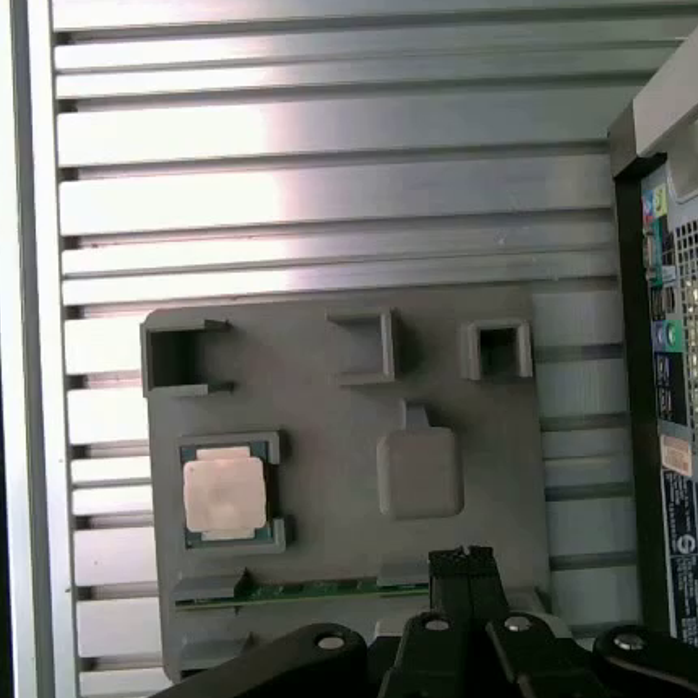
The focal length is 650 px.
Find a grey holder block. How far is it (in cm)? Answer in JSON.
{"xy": [495, 344], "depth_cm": 35.1}
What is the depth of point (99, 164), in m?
0.369
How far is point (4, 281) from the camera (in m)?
0.366
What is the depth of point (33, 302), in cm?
36.9
